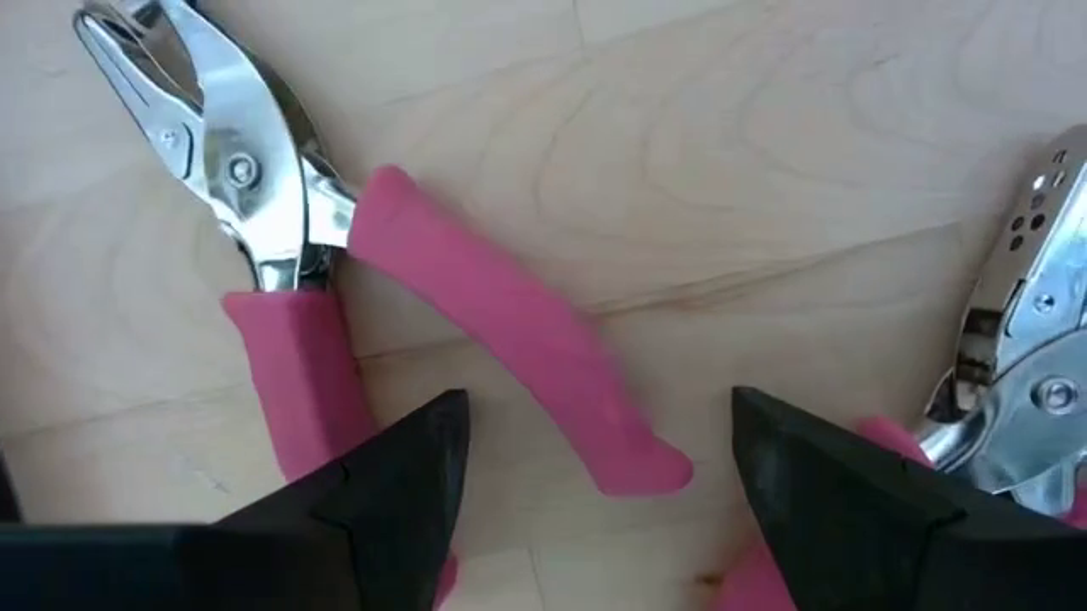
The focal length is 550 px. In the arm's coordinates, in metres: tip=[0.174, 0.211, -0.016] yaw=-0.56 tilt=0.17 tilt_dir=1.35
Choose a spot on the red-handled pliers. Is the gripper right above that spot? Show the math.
Red-handled pliers: pixel (493, 323)
Going straight down, the gripper lands at: (599, 407)
Error right in the picture ~ -0.017 m
Error up in the picture ~ 0.021 m
Picture right, in the arm's axes = (cos(yaw), sin(yaw)) = (cos(-0.56), sin(-0.56)) = (0.847, -0.531)
Picture up, in the arm's axes = (-sin(yaw), cos(yaw)) = (0.531, 0.847)
Move = error right * picture right + error up * picture up = -0.017 * (0.847, -0.531) + 0.021 * (0.531, 0.847) = (-0.003, 0.027) m
Target = tip + move = (0.174, 0.211) + (-0.003, 0.027) = (0.171, 0.238) m
Length of the move = sqrt((-0.003)**2 + 0.027**2) = 0.027 m
Lined up (within 0.02 m)? 0.027 >= 0.02, so no
